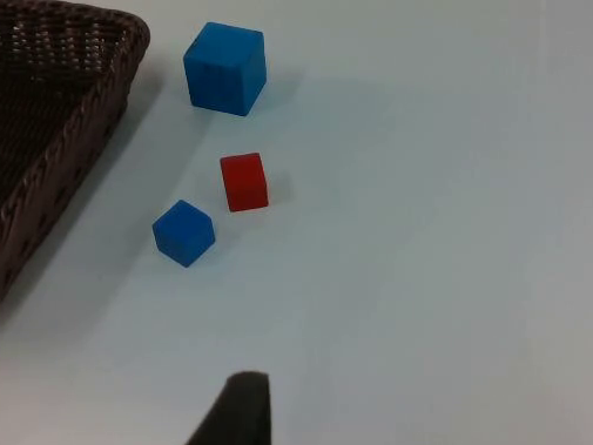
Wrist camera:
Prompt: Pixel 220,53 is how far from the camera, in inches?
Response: 22.3 in.

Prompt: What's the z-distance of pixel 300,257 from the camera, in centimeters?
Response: 49.4 cm.

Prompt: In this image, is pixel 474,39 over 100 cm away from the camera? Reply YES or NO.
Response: NO.

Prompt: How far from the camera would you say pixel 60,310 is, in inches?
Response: 18.7 in.

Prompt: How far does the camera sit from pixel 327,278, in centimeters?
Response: 48.1 cm.

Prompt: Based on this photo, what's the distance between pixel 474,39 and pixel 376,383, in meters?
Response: 0.363 m.

